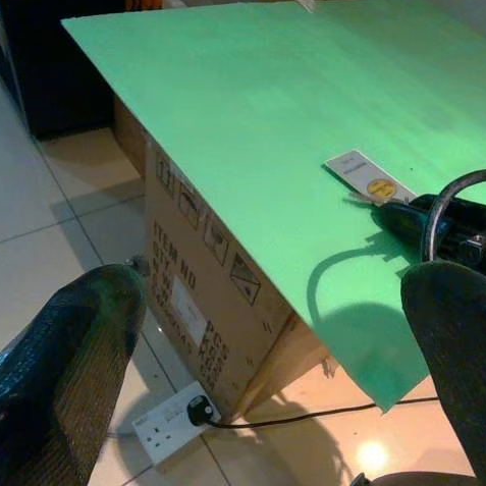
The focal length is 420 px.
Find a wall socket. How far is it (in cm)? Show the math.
Location: (163, 429)
Edge pixels: (163, 402), (188, 441)
Span in the image = sqrt((188 - 163)^2 + (441 - 402)^2) = 46 px
True span: about 7.7 cm
Distance = focal length * true span / span in the image = 420 * 7.7 / 46 = 70.3 cm
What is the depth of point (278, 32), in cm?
50.9
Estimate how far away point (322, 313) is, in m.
0.258
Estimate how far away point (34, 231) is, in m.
0.866
